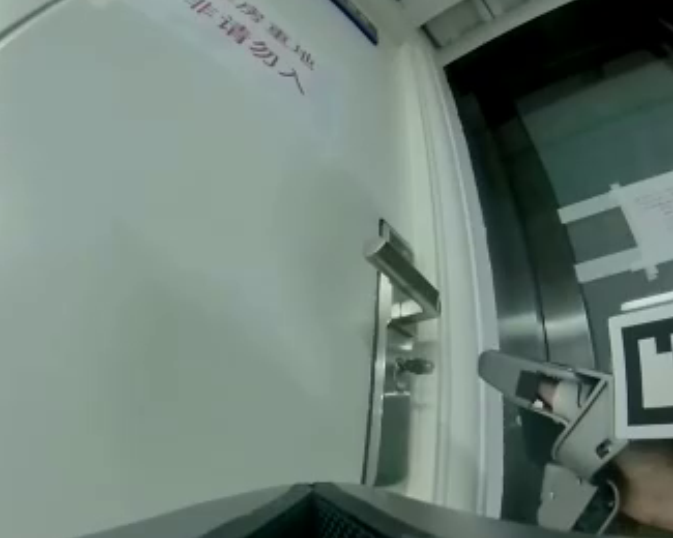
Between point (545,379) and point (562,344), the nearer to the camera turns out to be point (545,379).
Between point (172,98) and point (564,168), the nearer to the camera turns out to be point (172,98).
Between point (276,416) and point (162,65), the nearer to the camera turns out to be point (276,416).
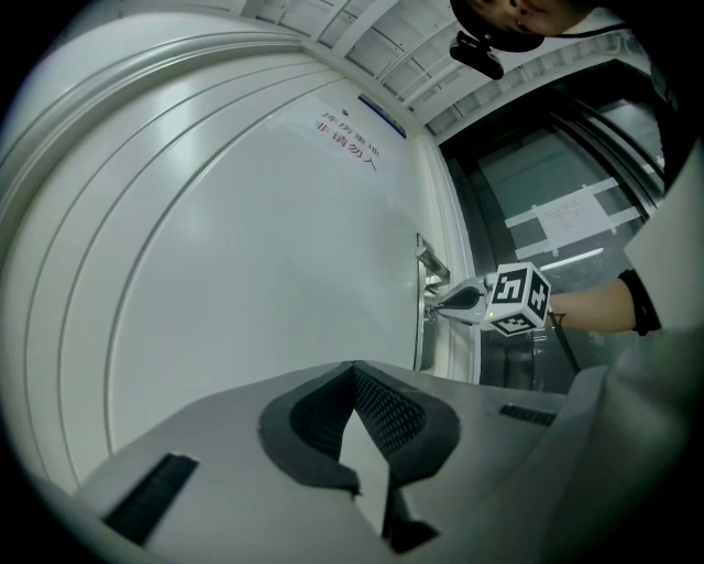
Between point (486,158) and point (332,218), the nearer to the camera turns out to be point (332,218).
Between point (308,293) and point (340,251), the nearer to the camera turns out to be point (308,293).
